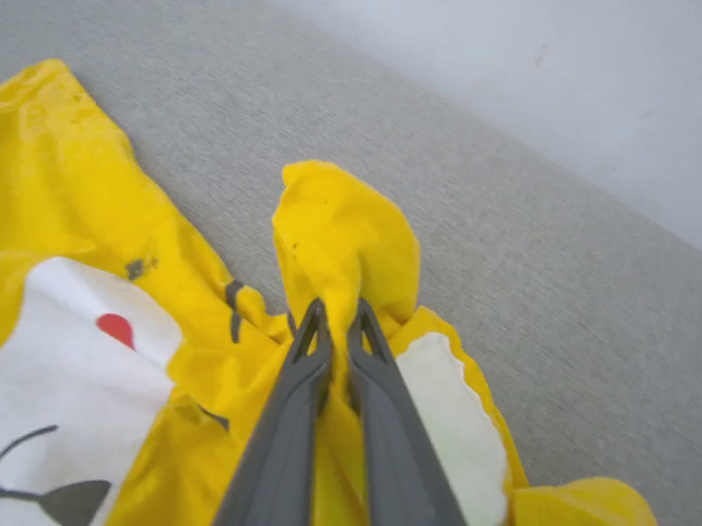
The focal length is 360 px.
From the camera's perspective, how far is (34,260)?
15.3 centimetres

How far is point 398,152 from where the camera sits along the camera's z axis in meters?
0.235

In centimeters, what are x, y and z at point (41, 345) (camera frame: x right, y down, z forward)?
(-12.0, 3.2, 13.4)

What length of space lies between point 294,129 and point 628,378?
232 mm

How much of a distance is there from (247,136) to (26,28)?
0.673 ft

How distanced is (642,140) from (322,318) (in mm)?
386

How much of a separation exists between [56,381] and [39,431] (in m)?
0.019

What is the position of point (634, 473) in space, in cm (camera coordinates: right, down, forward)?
(12.7, 9.4, 16.0)

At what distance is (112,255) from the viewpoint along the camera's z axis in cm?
16.5

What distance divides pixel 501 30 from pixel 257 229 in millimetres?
311

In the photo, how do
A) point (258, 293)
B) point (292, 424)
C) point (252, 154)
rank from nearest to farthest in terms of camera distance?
point (292, 424), point (258, 293), point (252, 154)

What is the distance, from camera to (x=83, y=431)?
0.120m

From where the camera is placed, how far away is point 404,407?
0.215ft

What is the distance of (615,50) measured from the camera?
29.4 centimetres

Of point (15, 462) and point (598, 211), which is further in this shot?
point (598, 211)

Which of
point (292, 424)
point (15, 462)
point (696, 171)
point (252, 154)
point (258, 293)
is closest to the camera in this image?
point (292, 424)

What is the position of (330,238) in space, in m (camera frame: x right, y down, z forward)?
(-0.006, -0.007, 0.096)

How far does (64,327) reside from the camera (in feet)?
0.449

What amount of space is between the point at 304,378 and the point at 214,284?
0.106 m

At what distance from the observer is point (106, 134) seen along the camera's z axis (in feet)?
0.639

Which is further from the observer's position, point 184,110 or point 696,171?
point 696,171

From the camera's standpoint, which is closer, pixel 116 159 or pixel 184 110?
pixel 116 159

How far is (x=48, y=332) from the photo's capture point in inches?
5.34
